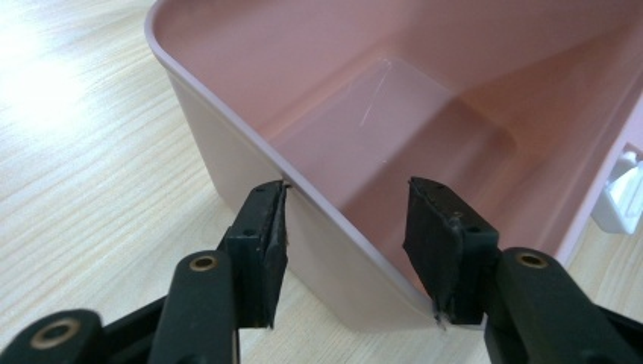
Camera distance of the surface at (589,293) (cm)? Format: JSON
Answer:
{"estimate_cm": 21.5}
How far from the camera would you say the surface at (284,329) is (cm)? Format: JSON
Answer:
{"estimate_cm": 18.9}
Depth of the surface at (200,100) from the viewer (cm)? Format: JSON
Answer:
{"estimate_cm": 9.9}
